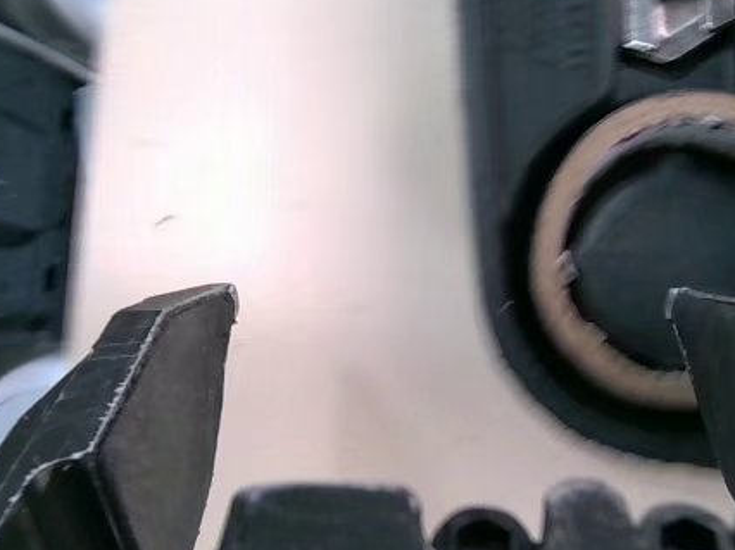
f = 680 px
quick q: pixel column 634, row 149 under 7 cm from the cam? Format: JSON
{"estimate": false}
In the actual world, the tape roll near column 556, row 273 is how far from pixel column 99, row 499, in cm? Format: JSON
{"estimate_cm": 7.5}
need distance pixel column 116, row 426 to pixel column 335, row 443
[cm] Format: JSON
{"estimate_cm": 7.7}
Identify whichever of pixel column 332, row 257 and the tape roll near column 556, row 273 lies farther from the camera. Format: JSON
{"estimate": "pixel column 332, row 257"}
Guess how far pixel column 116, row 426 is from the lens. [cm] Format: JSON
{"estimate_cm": 6.4}
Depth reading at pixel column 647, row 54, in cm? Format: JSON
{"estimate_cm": 11.4}
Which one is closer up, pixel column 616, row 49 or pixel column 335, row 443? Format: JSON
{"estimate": "pixel column 616, row 49"}
